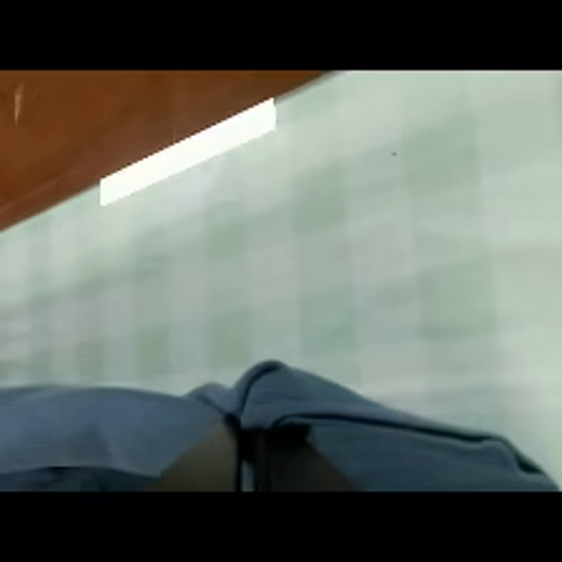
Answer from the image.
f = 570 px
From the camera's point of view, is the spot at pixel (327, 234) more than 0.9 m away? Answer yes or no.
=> No
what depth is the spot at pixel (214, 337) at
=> Roughly 0.416 m
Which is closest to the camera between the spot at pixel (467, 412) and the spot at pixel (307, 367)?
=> The spot at pixel (467, 412)
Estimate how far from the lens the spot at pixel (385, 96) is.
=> Roughly 0.345 m
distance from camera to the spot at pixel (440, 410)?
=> Roughly 0.307 m
